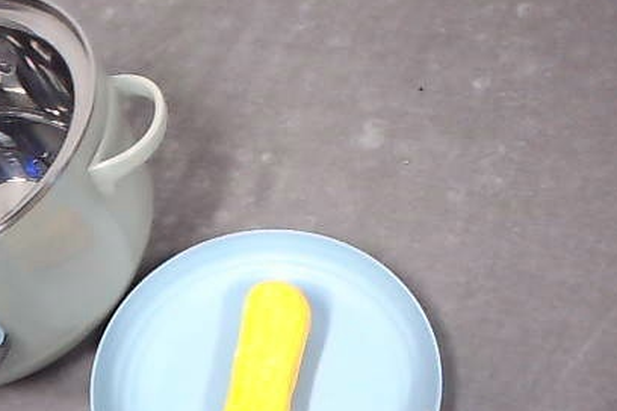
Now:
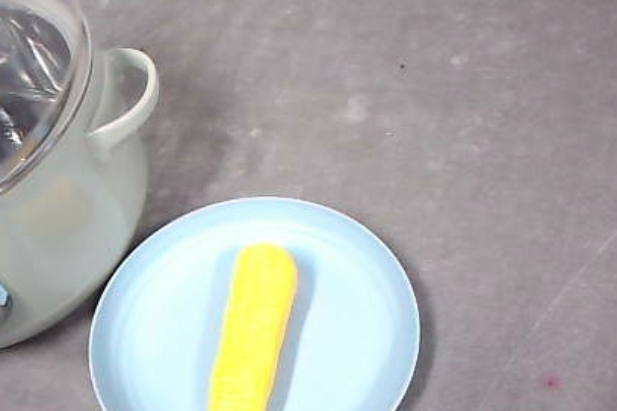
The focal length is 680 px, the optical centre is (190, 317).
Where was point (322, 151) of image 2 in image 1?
[337, 179]
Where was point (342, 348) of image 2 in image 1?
[358, 393]
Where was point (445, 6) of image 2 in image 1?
[465, 25]
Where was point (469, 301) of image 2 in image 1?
[493, 345]
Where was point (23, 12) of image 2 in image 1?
[22, 32]
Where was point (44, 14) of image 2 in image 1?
[44, 35]
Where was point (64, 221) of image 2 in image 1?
[65, 258]
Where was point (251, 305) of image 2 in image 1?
[263, 349]
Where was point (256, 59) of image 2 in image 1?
[267, 78]
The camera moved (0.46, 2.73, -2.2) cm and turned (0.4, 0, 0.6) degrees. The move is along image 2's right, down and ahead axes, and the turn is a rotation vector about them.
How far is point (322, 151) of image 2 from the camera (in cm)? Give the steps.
Same point in image 1: (337, 179)
Lens distortion: small
Corrected for the turn = (337, 179) rotated by (-0.4, 0, -0.6) degrees = (335, 182)
Shift in y = 182 − 151 = 31 px
Pixels from centre = 182 − 317 = -135 px
Depth = (focal length × move down − pixels from centre × move ahead) ÷ shift = (680 × 2.73 − (-135) × (-2.2)) ÷ 31 = (1856.4 − 297) ÷ 31 = 1559.4 ÷ 31 = 50.3 cm
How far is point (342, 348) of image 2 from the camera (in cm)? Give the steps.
Same point in image 1: (358, 393)
Lens distortion: small
Corrected for the turn = (358, 393) rotated by (-0.4, 0, -0.6) degrees = (359, 396)
Shift in y = 396 − 348 = 48 px
Pixels from centre = 396 − 317 = 79 px
Depth = (focal length × move down − pixels from centre × move ahead) ÷ shift = (680 × 2.73 − 79 × (-2.2)) ÷ 48 = (1856.4 − (-173.8)) ÷ 48 = 2030.2 ÷ 48 = 42.3 cm
